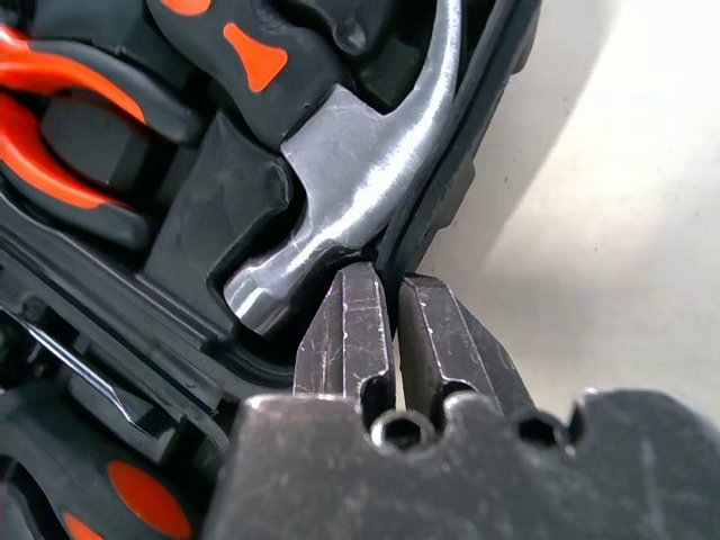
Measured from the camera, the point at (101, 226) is 5.2 inches away.
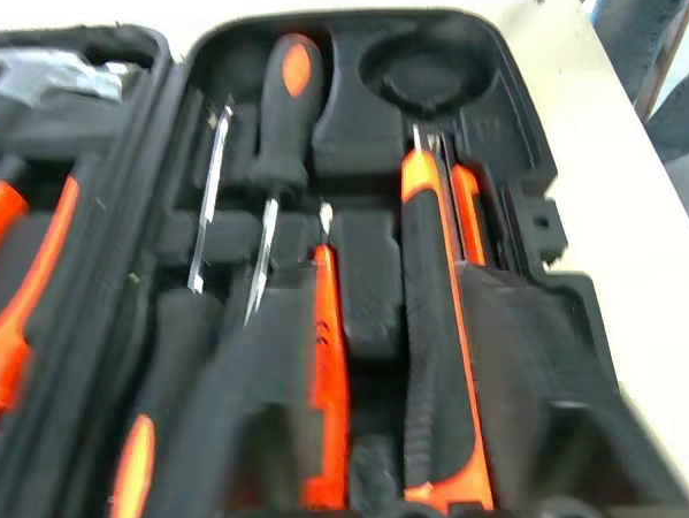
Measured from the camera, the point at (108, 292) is 5.3 inches away.
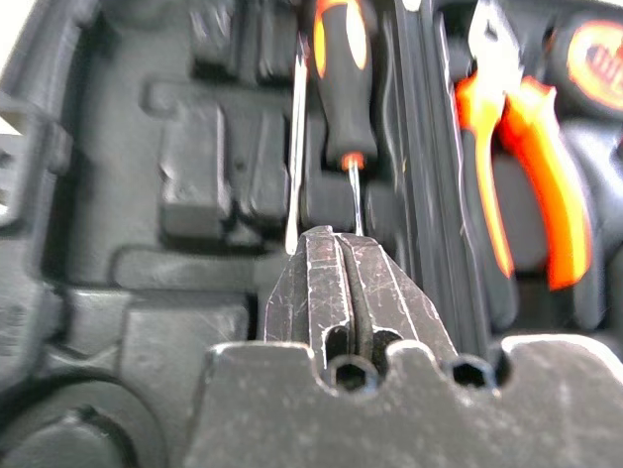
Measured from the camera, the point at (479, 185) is 5.8 inches away.
